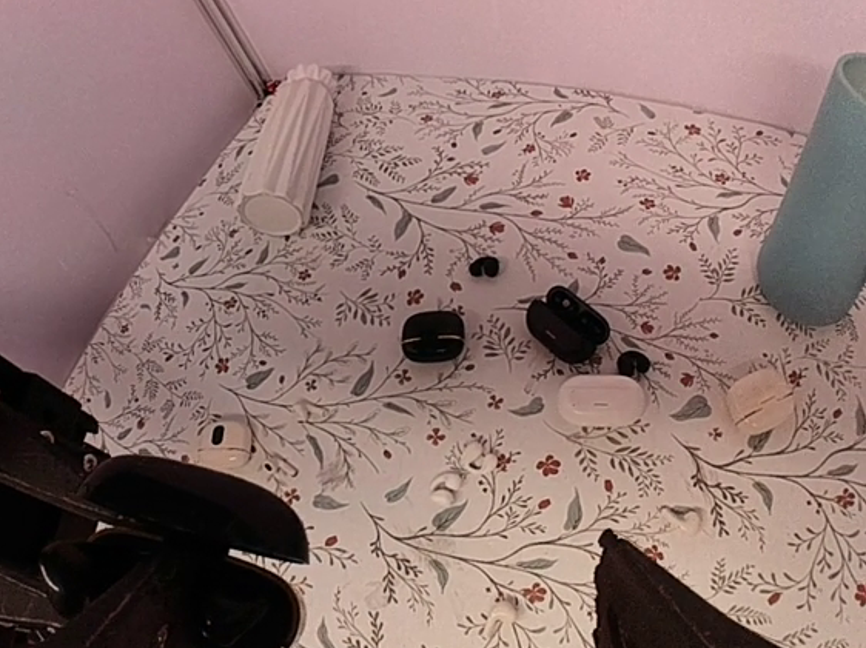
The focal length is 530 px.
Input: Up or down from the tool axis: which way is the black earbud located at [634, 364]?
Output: Down
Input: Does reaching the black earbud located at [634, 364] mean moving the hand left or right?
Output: Right
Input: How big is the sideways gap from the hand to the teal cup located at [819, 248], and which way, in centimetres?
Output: Right 30.5 cm
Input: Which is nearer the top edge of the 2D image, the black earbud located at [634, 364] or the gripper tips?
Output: The black earbud located at [634, 364]
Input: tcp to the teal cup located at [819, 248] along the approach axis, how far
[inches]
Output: Roughly 8.2 in
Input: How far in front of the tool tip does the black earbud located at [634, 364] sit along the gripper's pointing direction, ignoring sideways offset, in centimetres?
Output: Roughly 26.0 cm
